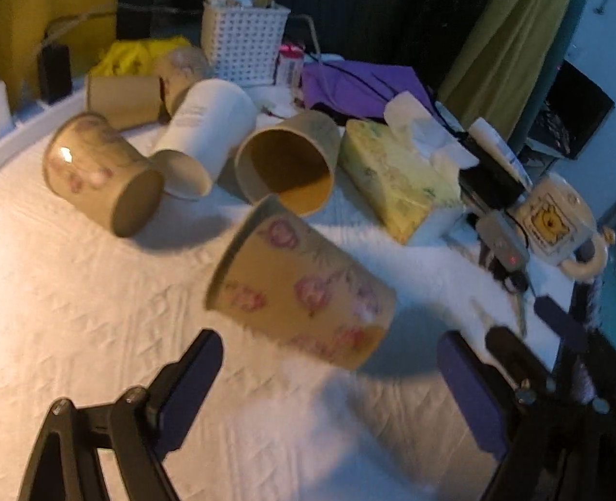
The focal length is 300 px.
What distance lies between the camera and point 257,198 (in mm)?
235

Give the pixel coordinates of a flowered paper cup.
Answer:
(301, 291)

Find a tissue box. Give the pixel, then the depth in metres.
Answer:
(397,175), 0.231 metres

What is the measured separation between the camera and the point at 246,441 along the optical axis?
0.133 m

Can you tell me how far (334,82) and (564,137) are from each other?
1.447m

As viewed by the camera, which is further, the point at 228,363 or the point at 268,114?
the point at 268,114

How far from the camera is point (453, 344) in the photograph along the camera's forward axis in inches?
3.78

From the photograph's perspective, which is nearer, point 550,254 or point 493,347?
point 493,347

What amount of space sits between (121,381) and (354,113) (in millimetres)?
347

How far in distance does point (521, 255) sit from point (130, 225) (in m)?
0.312

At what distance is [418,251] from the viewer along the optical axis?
9.54 inches

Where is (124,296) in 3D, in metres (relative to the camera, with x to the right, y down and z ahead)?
(-0.118, 0.029, 0.162)

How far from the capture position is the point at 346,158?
0.267 metres

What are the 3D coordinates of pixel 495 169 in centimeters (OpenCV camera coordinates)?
(24.6, -10.9, 32.6)

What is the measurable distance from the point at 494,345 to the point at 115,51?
47.0 centimetres

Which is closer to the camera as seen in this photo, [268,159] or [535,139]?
[268,159]

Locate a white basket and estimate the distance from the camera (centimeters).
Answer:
(245, 42), 30.3 centimeters

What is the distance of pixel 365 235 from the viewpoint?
23.9 centimetres

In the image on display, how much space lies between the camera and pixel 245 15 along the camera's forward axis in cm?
27.0

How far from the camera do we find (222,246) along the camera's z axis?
0.666 feet
